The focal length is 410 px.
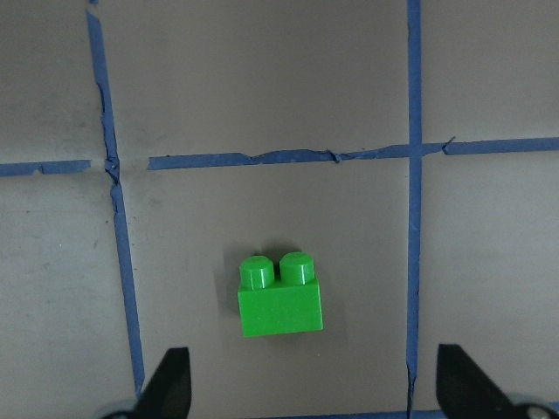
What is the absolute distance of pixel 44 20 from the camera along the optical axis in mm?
298

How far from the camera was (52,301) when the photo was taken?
34.3 centimetres

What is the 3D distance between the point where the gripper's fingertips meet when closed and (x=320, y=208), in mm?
179

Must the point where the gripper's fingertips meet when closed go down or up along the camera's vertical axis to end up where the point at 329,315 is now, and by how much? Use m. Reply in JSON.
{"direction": "down", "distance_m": 0.033}

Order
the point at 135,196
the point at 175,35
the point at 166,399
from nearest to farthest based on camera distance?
the point at 166,399
the point at 175,35
the point at 135,196

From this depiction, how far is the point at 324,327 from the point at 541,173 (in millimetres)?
216

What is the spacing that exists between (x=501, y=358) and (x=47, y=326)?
39.6cm

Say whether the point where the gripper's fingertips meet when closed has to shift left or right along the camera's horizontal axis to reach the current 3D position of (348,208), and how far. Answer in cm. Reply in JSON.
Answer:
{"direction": "right", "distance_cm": 4.3}

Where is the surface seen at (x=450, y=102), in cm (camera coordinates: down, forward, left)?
(-8.2, 31.1, -13.0)

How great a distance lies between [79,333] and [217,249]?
143 millimetres

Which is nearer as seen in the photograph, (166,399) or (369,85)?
(166,399)

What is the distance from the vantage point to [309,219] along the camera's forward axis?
0.330 m

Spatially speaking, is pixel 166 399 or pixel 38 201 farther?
pixel 38 201

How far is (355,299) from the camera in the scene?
0.344 metres

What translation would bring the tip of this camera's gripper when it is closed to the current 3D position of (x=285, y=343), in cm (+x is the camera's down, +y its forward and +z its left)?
(5.9, 19.2, 0.8)

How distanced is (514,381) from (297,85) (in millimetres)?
321

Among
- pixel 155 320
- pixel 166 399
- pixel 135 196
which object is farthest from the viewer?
pixel 155 320

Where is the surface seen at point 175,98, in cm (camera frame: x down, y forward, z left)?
(-8.5, 31.0, 8.1)

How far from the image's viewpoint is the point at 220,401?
1.193ft

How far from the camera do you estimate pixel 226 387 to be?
0.360 metres

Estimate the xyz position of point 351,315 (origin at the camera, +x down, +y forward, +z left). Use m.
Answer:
(0.091, 0.347, -0.060)

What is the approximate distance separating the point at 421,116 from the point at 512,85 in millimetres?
72

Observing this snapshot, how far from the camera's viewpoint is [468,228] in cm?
33.2

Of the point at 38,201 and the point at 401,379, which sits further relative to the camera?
the point at 401,379

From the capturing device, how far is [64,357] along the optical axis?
1.161ft

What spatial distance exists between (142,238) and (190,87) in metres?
0.127

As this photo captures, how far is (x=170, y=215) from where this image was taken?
32.8 centimetres
